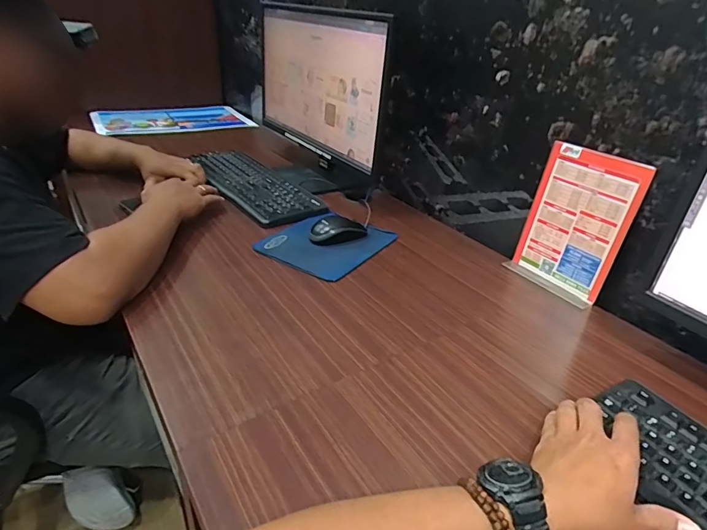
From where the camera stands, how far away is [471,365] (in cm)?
54.5

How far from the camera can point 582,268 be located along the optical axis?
68.0cm

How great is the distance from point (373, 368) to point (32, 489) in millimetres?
1122

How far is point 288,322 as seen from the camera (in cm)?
59.3

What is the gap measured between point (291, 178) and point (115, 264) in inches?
21.60

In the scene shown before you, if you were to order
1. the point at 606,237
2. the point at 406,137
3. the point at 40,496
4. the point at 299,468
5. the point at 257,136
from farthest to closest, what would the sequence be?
1. the point at 257,136
2. the point at 40,496
3. the point at 406,137
4. the point at 606,237
5. the point at 299,468

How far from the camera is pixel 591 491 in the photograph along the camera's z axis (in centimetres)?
32.8

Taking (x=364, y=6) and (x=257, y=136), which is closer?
(x=364, y=6)

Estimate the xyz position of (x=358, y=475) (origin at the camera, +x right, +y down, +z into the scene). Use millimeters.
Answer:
(5, 192, 404)

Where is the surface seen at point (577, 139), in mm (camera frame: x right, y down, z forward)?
(336, -188, 664)

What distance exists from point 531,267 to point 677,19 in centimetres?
38.0

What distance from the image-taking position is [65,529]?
1060 millimetres

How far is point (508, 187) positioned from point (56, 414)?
87.5 cm

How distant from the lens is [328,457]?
1.371 feet

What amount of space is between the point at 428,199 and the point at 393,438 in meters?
0.630

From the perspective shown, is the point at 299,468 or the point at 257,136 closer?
the point at 299,468

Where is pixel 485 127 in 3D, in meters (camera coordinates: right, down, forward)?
(0.237, -0.246, 0.795)

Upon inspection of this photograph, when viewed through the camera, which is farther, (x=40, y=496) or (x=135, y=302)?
(x=40, y=496)

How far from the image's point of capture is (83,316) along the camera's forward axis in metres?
0.575

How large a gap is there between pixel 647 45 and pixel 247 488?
68.6 cm

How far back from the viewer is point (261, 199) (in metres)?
0.905

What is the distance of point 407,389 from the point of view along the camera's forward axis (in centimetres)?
49.7

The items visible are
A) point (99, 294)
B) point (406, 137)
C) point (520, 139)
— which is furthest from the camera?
point (406, 137)
